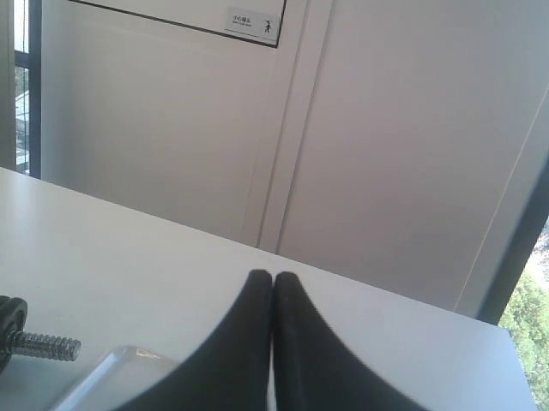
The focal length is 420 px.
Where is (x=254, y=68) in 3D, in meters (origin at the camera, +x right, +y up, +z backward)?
(-0.051, 0.317, -1.116)

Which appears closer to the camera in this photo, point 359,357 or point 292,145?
point 359,357

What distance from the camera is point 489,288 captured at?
3.713 ft

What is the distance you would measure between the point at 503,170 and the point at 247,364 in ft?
3.628

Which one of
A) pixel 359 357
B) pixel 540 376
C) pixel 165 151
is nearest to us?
pixel 359 357

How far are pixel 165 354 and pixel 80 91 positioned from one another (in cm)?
101.6

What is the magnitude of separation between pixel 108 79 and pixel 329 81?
665 mm

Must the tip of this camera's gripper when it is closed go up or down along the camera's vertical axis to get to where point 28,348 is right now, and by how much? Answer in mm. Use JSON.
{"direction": "down", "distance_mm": 147}

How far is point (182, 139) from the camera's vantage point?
125.6cm

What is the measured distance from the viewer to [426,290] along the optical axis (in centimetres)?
118.7

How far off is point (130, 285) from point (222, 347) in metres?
0.663

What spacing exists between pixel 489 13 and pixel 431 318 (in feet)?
2.176

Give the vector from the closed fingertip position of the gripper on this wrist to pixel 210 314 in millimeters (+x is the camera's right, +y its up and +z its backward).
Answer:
(-97, -165, -538)

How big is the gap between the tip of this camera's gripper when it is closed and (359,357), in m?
0.568

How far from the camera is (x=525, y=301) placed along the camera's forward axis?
1994 millimetres

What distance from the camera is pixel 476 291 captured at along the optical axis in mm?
1145

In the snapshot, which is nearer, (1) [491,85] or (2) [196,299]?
(2) [196,299]

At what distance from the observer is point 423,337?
0.701 meters

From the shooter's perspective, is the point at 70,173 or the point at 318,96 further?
the point at 70,173

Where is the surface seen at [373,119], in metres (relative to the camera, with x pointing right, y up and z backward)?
(0.253, 0.174, -1.073)

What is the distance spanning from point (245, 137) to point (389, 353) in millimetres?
718

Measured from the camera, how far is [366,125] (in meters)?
1.083

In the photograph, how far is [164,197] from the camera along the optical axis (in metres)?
1.349

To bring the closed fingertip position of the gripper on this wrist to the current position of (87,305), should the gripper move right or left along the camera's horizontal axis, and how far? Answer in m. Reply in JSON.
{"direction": "left", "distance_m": 0.274}

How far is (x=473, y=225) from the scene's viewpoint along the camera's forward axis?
3.567 feet

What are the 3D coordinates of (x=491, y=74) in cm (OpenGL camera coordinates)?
(49.3, 25.6, -96.5)

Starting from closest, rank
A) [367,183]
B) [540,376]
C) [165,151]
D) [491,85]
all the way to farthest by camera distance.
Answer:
1. [491,85]
2. [367,183]
3. [165,151]
4. [540,376]
